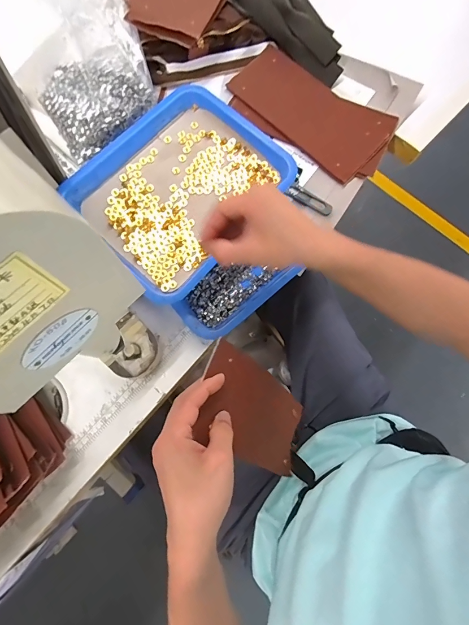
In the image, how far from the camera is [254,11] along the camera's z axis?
53.9cm

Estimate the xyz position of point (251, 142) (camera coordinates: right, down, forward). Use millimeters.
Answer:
(24, -248, 494)

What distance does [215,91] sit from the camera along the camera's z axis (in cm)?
55.1

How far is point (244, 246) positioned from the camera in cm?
33.3

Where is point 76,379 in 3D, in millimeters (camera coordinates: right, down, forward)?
(-213, 90, 456)

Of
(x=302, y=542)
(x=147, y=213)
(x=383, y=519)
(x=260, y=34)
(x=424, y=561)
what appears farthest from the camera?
(x=260, y=34)

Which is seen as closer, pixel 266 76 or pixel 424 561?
pixel 424 561

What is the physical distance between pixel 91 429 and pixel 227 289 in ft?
0.858

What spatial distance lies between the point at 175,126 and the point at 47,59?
0.214 m

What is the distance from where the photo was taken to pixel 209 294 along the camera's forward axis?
0.481 m

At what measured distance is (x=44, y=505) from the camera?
1.394 feet

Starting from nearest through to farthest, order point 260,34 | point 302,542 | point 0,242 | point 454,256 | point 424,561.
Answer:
point 0,242 → point 424,561 → point 302,542 → point 260,34 → point 454,256

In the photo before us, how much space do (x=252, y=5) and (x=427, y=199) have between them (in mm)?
2201

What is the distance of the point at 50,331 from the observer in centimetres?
19.5

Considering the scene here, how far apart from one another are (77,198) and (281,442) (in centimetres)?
43.9

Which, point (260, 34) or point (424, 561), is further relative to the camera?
point (260, 34)

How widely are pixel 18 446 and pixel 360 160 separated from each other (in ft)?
2.003

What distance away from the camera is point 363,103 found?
0.544 meters

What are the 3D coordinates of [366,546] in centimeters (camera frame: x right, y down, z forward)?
(11.1, 19.6, 28.3)

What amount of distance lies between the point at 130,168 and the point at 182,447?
389 mm

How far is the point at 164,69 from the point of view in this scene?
539 mm

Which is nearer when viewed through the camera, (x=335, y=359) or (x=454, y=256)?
(x=335, y=359)

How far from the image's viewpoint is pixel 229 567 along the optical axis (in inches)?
21.94
